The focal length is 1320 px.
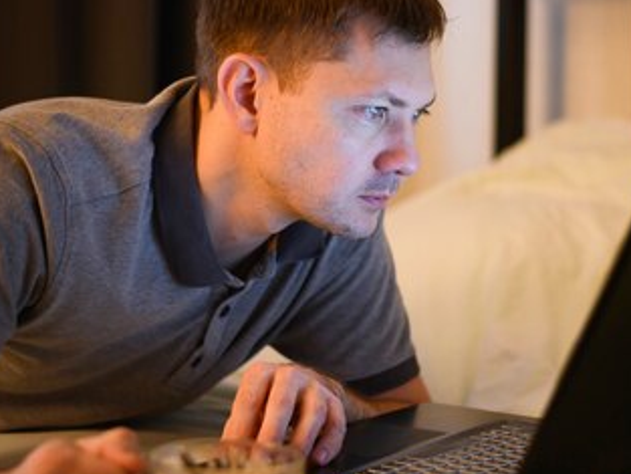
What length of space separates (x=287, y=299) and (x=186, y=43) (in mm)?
1417

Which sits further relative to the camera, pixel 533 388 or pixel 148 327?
pixel 533 388

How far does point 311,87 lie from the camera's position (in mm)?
1267

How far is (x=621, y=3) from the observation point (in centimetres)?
239

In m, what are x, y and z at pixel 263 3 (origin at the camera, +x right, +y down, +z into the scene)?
(-0.05, -0.23, 1.31)

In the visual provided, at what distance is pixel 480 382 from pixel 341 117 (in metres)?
0.52

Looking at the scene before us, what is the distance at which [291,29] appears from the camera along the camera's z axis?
128cm

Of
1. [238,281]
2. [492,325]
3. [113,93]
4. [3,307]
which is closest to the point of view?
[3,307]

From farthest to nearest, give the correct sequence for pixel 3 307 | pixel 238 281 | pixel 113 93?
1. pixel 113 93
2. pixel 238 281
3. pixel 3 307

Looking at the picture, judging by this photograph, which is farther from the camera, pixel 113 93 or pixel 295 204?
pixel 113 93

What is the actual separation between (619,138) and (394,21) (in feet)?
3.29

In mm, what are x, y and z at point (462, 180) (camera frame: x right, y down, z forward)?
(241, -93, 2172)

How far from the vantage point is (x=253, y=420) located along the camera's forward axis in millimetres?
1109

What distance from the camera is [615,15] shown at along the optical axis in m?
2.41

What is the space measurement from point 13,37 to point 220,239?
131cm

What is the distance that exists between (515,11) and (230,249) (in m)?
1.28

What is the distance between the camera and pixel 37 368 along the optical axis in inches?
53.9

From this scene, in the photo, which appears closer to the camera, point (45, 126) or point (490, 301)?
point (45, 126)

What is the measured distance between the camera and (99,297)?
4.20 ft

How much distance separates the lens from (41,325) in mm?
1292

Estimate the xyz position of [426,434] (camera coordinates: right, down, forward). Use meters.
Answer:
(0.10, 0.18, 1.23)

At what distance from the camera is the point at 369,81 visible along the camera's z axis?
49.3 inches

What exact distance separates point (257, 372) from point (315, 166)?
24 cm
